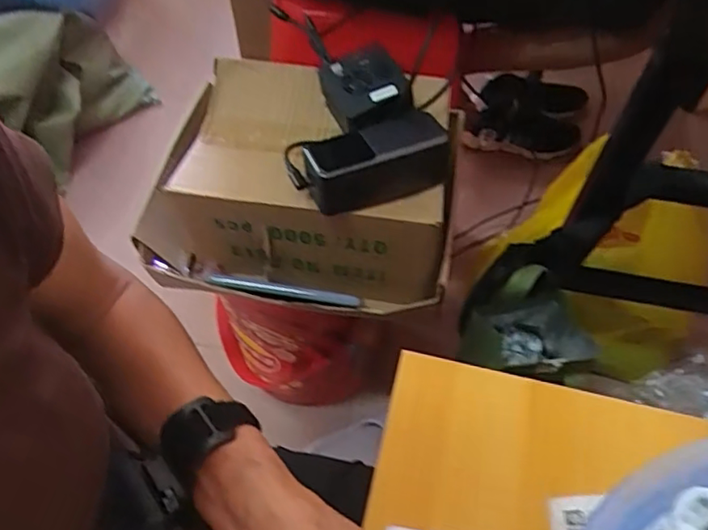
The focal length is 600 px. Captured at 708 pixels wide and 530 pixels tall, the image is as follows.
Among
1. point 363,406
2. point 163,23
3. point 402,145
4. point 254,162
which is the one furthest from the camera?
point 163,23

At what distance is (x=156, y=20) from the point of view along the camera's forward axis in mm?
1238

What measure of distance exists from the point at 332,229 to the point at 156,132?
819 millimetres

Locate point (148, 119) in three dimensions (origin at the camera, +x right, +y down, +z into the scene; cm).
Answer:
(-42.4, -30.1, 124.0)

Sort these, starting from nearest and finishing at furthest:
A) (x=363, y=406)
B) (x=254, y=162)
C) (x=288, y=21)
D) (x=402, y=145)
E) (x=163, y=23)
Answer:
(x=402, y=145)
(x=254, y=162)
(x=288, y=21)
(x=363, y=406)
(x=163, y=23)

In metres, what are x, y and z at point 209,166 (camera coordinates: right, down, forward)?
(-0.139, -0.095, 0.580)

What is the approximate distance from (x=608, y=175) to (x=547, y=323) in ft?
1.009

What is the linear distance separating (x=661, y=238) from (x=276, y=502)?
2.705 ft

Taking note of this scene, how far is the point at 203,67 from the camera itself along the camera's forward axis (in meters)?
1.224

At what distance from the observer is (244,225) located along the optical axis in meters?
0.581

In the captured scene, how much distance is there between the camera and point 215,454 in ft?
1.036

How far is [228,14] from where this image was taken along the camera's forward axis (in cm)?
113.3

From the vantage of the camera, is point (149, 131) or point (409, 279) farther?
point (149, 131)

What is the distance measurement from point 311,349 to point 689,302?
0.471 meters

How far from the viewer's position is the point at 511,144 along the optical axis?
1.185 metres

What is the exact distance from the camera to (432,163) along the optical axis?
1.732 ft

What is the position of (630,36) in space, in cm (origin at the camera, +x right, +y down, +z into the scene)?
(32.2, -26.7, 70.3)

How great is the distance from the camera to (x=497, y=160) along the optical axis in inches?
47.42

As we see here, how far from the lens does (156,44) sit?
1.264 m

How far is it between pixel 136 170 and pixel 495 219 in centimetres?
75.3

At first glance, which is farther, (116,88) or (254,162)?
(116,88)

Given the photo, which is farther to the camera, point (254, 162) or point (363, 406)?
point (363, 406)

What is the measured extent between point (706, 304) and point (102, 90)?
115.8cm
